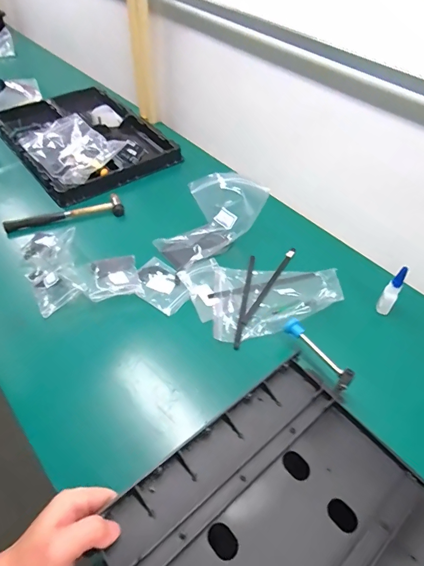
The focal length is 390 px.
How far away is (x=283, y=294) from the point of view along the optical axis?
2.426ft

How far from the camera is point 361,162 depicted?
0.760 meters

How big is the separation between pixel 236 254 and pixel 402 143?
40.1 cm

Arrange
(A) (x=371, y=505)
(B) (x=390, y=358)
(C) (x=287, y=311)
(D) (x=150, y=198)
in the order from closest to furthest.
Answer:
(A) (x=371, y=505) < (C) (x=287, y=311) < (B) (x=390, y=358) < (D) (x=150, y=198)

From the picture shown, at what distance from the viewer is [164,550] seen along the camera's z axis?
1.240 feet

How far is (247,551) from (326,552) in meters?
0.082

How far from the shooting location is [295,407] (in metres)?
0.486

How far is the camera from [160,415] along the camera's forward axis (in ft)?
1.908

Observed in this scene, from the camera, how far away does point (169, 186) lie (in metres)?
1.052

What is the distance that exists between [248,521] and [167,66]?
41.84 inches

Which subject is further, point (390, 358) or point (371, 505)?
point (390, 358)

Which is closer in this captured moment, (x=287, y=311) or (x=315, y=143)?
(x=287, y=311)

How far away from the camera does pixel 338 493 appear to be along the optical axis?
428 mm

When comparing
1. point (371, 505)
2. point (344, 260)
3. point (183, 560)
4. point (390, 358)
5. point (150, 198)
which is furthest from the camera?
point (150, 198)

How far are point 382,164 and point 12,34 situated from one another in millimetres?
1548

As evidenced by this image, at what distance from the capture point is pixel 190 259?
29.92 inches

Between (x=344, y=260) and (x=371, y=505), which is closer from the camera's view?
(x=371, y=505)

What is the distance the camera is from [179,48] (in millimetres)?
989

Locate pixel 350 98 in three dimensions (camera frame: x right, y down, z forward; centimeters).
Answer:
(25.4, -33.8, 71.0)

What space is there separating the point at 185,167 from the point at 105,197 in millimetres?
233

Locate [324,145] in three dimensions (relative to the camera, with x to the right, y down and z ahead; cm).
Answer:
(22.3, -27.3, 76.9)

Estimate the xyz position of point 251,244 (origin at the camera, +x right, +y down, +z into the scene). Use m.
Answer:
(0.092, -0.089, 0.898)

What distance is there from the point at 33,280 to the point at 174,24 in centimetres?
70.7
